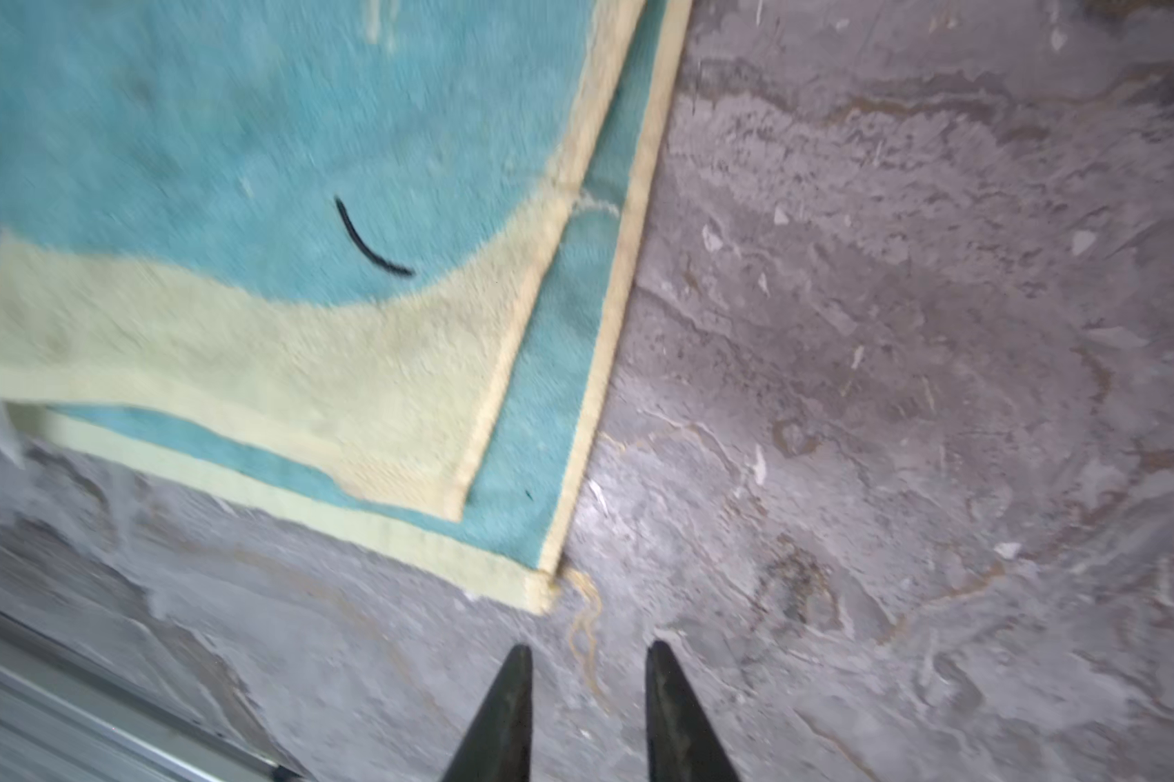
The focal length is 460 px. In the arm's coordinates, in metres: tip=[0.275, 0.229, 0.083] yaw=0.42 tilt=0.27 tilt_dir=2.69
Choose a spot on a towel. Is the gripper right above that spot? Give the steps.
Towel: at (493, 553)
Where the gripper would land: (621, 503)
Gap right in the image ≈ -0.048 m
Gap up in the image ≈ -0.022 m
Image right, in the arm's axes = (cos(yaw), sin(yaw)) = (cos(0.42), sin(0.42)) = (0.913, 0.408)
Image up, in the arm's axes = (-sin(yaw), cos(yaw)) = (-0.408, 0.913)
Move = gap right × image right + gap up × image up = -0.048 × (0.913, 0.408) + (-0.022) × (-0.408, 0.913) = (-0.035, -0.040) m
New position = tip + move = (0.275, 0.229) + (-0.035, -0.040) = (0.240, 0.189) m
Length of the move = √((-0.035)² + (-0.040)²) = 0.053 m
Lined up (within 0.02 m)? 0.053 ≥ 0.02, so no
